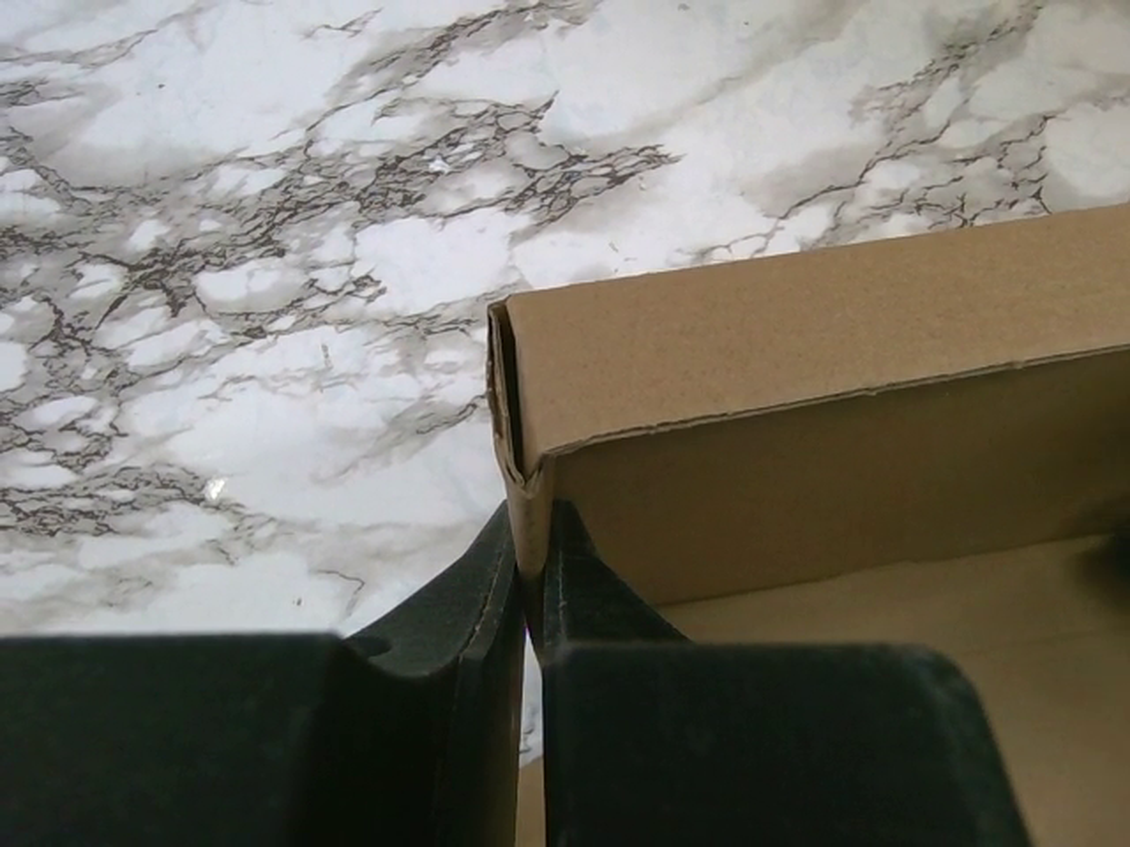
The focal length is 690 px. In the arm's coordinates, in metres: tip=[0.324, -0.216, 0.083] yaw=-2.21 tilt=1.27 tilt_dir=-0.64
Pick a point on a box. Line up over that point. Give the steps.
Box: pixel (866, 442)
Going straight down, the gripper lands at: (540, 519)
Gap right in the image ~ 0.076 m
Gap up in the image ~ 0.020 m
Image right, in the arm's axes = (cos(yaw), sin(yaw)) = (cos(-2.21), sin(-2.21)) = (-0.597, -0.803)
Image up, in the arm's axes = (-sin(yaw), cos(yaw)) = (0.803, -0.597)
Move = gap right * image right + gap up * image up = 0.076 * (-0.597, -0.803) + 0.020 * (0.803, -0.597) = (-0.029, -0.073) m
Target = tip + move = (0.324, -0.216) + (-0.029, -0.073) = (0.295, -0.289) m
Distance to move = sqrt((-0.029)**2 + (-0.073)**2) = 0.079 m
Lined up already (within 0.02 m)? 0.079 >= 0.02, so no
